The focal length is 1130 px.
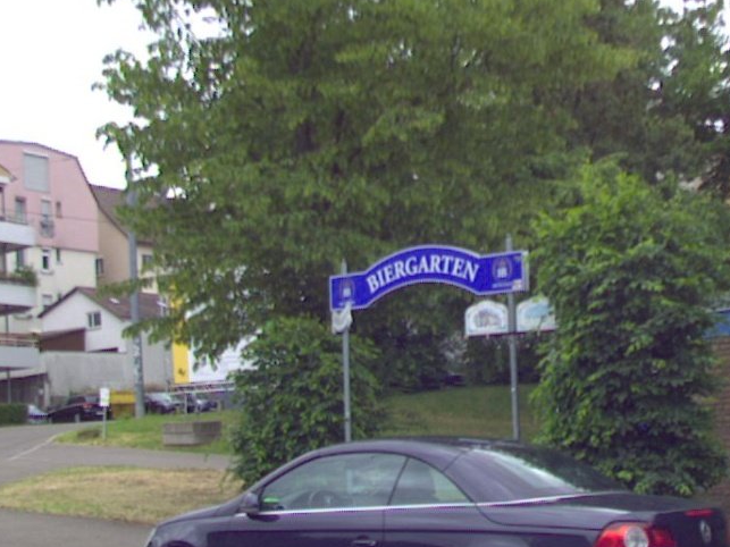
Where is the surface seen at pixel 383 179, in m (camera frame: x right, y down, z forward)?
(0.25, -1.14, 14.70)

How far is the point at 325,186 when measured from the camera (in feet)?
46.3

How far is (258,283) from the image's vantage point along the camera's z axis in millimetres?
17260

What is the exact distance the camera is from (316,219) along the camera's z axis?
13605 millimetres

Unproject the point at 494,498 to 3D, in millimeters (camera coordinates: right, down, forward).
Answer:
(724, 1218, 6188)

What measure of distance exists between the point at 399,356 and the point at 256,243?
3.61 metres

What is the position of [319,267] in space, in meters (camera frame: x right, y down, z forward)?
(-0.55, -0.06, 14.08)

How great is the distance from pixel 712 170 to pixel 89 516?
32.0m

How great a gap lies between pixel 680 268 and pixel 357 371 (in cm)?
429

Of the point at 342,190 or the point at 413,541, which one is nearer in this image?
the point at 413,541

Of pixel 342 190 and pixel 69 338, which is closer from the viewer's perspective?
pixel 342 190

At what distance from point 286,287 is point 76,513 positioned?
172 inches

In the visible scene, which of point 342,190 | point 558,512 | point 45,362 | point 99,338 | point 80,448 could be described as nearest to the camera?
point 558,512

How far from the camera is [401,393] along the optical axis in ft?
52.6

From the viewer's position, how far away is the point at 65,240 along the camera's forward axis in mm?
76894

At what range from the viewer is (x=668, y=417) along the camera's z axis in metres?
9.71

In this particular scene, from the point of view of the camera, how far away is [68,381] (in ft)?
207

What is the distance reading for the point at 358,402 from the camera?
12790 mm

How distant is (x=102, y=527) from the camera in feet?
46.2

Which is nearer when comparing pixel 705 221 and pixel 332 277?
pixel 705 221

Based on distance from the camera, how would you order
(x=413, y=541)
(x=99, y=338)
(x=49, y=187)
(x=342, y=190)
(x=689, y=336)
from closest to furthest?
(x=413, y=541)
(x=689, y=336)
(x=342, y=190)
(x=99, y=338)
(x=49, y=187)

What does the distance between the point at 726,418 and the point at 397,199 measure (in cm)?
539

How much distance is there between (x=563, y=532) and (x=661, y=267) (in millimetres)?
4662
